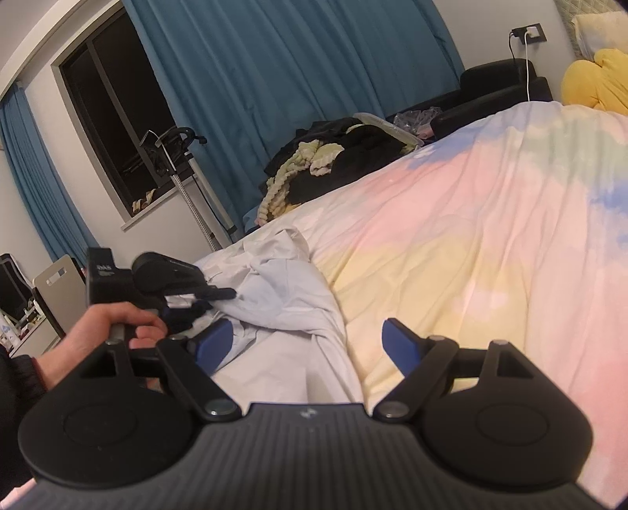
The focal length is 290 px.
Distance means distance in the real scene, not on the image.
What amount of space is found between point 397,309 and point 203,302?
0.793ft

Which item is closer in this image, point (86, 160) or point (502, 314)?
point (502, 314)

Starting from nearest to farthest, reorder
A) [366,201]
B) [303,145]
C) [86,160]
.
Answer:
[366,201] → [303,145] → [86,160]

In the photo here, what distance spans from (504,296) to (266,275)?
0.28 metres

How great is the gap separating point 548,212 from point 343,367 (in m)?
0.29

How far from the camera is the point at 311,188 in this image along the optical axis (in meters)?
1.20

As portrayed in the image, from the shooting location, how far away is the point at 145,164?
1.60 meters

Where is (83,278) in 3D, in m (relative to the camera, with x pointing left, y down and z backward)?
(1.132, 0.126, -1.154)

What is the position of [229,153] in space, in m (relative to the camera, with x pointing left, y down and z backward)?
(0.418, -0.539, -1.474)

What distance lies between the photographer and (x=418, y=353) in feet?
0.32

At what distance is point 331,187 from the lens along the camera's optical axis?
3.732ft

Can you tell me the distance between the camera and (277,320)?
309mm

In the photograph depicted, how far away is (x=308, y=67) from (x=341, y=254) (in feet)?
4.52

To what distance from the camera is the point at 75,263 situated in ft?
3.69

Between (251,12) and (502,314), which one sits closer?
(502,314)

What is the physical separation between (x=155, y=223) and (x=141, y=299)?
1.59 meters

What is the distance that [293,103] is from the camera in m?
1.44

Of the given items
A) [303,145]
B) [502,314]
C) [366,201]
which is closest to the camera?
[502,314]

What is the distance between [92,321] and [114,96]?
190.7cm

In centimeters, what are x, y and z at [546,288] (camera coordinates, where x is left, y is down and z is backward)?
(-20.8, 3.1, -18.9)

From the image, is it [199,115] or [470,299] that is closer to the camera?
[470,299]

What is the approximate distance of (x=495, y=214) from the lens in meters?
0.30

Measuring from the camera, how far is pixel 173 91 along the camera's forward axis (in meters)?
1.25
